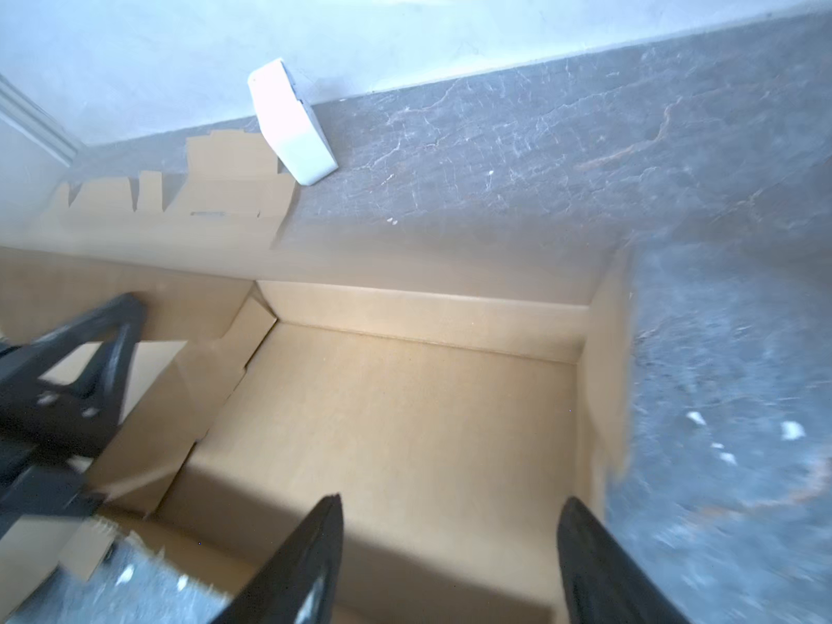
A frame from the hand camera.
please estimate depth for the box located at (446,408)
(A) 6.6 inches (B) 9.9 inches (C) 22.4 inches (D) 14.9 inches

(B) 9.9 inches

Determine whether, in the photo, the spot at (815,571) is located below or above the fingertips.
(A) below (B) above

(A) below

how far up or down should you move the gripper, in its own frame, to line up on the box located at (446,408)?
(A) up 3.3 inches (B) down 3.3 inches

(B) down 3.3 inches

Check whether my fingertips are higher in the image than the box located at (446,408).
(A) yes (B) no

(B) no

